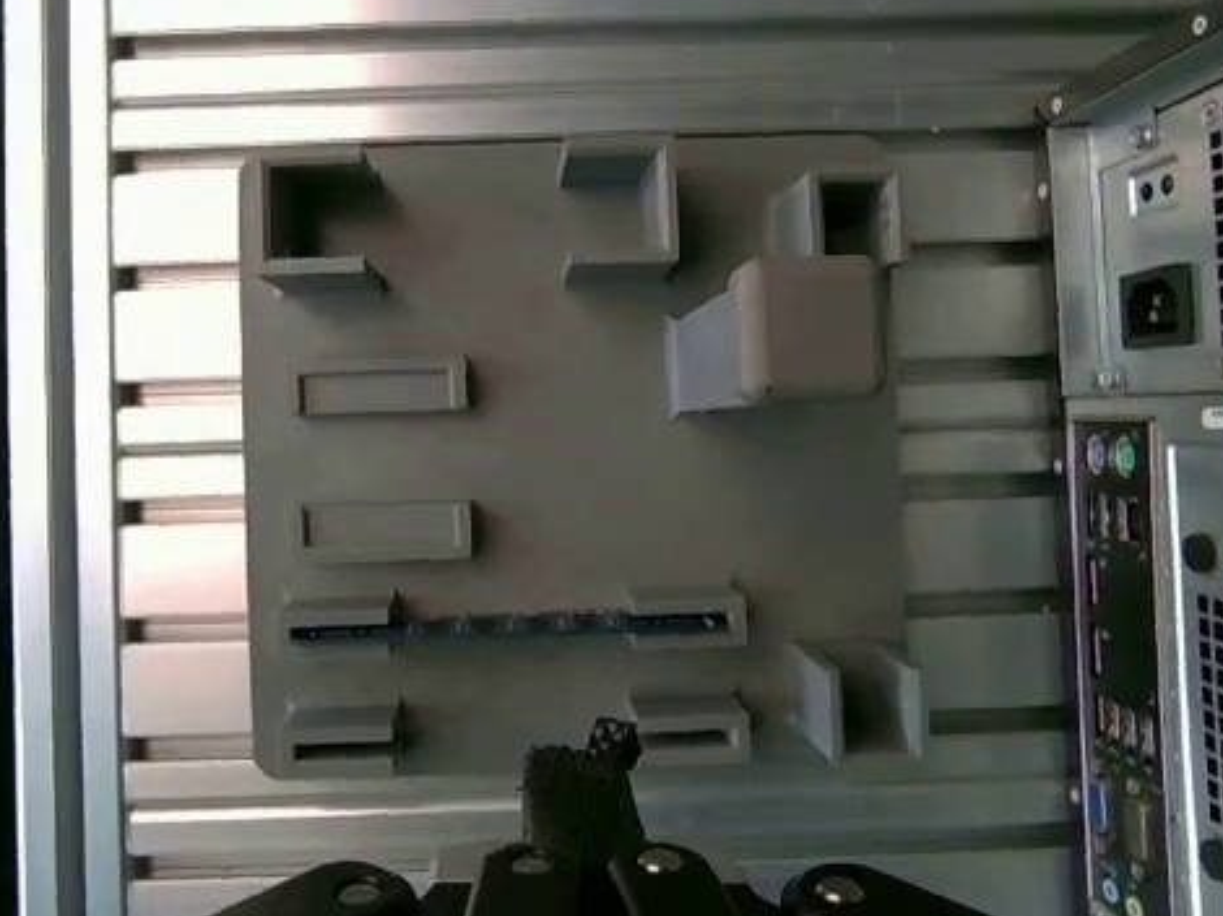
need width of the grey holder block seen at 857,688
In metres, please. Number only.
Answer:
0.039
